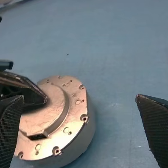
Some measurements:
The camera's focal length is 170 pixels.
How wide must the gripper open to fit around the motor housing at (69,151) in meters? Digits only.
0.063

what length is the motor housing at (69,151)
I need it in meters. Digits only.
0.090

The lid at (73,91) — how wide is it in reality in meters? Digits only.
0.061

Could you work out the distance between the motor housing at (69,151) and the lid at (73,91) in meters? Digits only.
0.057

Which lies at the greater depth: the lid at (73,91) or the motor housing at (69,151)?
lid

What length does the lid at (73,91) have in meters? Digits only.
0.090

